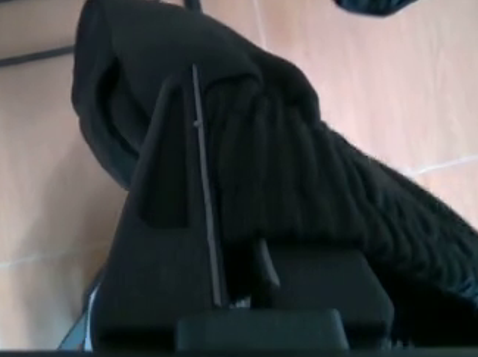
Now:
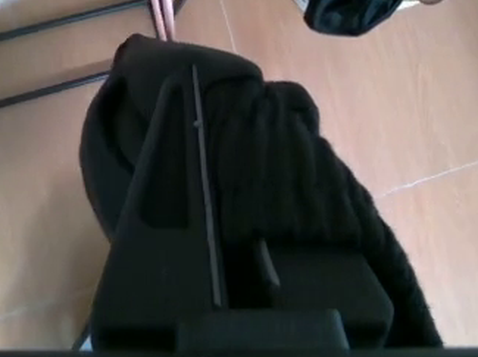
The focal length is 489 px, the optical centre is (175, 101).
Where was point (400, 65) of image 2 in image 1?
[422, 52]
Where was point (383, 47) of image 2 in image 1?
[406, 31]
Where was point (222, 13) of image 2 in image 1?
out of view
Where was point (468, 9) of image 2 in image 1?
out of view
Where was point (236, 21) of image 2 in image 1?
out of view
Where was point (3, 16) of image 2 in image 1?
out of view
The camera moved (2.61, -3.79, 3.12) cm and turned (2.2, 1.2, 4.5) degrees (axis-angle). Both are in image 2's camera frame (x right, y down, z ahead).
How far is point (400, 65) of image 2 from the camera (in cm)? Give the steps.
Match in image 1: (422, 52)
Lens distortion: small
Without the rotation = (422, 52) rotated by (-2.2, -1.2, -4.5) degrees = (405, 53)
Shift in y = 53 - 65 = -12 px
Pixels from centre = 53 - 101 = -48 px
Depth = (focal length * move down - pixels from centre * move ahead) / shift = (489 * (-3.79) - (-48) * 3.12) / (-12) = (-1853.31 - (-149.76)) / (-12) = -1703.55 / (-12) = 142.0 cm
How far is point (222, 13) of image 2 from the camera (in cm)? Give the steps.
Match in image 1: out of view, so can't triangulate
Estimated depth ≈ 135.4 cm
